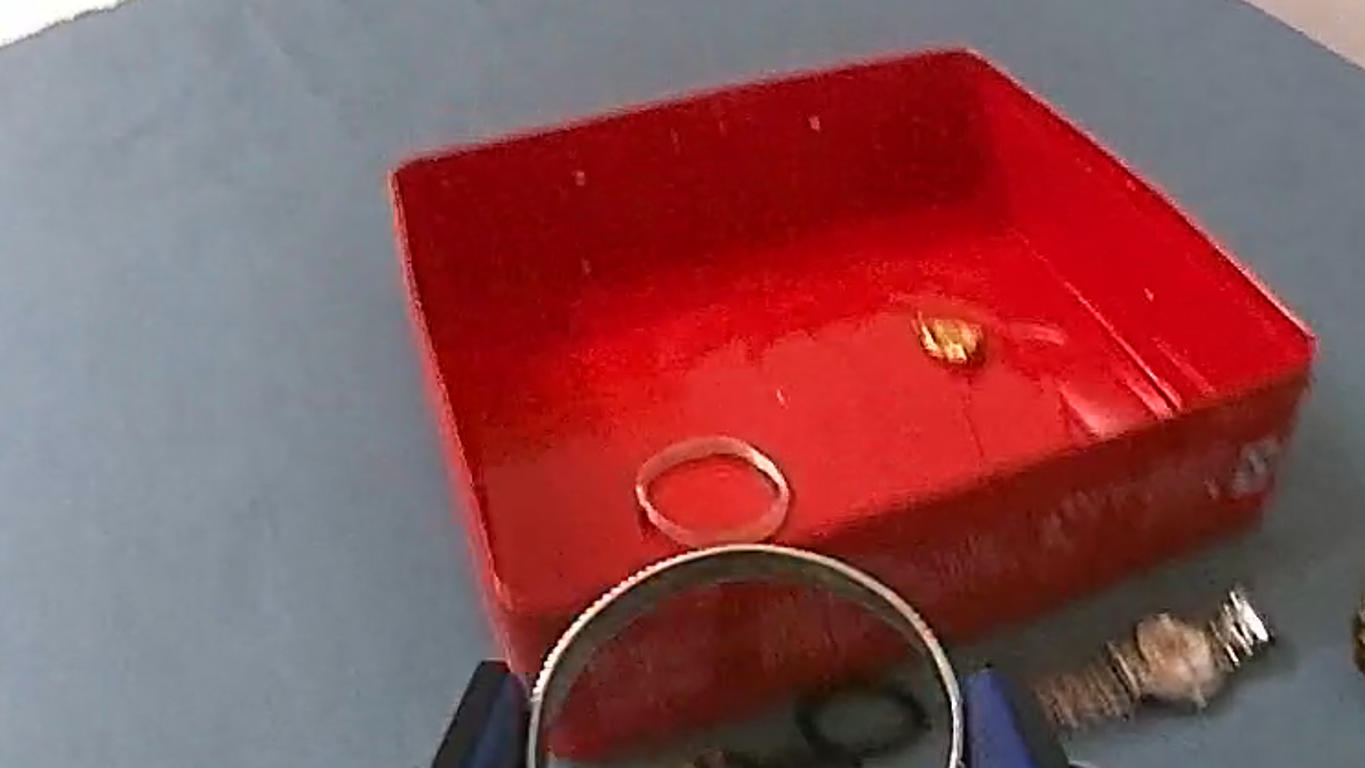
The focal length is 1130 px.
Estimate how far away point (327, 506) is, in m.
0.357
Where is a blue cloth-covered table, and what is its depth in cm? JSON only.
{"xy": [103, 430], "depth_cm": 38.9}
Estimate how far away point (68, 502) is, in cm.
35.9
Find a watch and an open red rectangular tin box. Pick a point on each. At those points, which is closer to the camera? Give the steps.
Watch: at (1160, 660), depth ≈ 29.1 cm
Open red rectangular tin box: at (857, 320), depth ≈ 42.4 cm
Comparison: 29.1 < 42.4
Closer to the camera: watch
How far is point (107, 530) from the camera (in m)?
0.348
